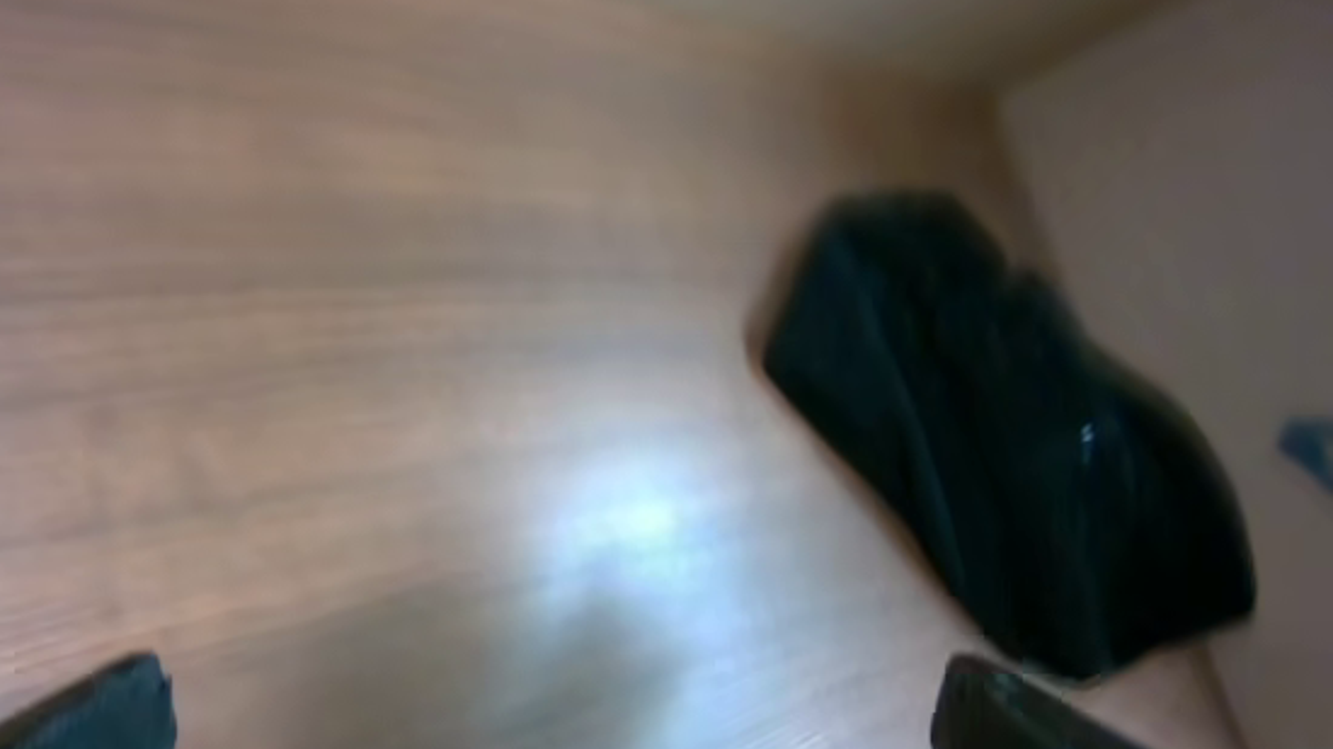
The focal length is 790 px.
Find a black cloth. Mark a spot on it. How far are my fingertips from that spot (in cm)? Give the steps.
Where the fingertips would meet: at (550, 692), depth ≈ 9.5 cm
Black cloth: at (1045, 471), depth ≈ 54.0 cm
Forward = object depth − fingertip depth = 54.0 − 9.5 = 44.5 cm
Right of the fingertips ≈ 33.8 cm
Down from the fingertips ≈ 0.6 cm
Distance = √(forward² + right² + down²) = √(44.5² + 33.8² + 0.6²) = 55.9 cm
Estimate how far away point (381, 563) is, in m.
0.36
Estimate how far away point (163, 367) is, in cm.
33.1
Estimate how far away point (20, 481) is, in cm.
29.2
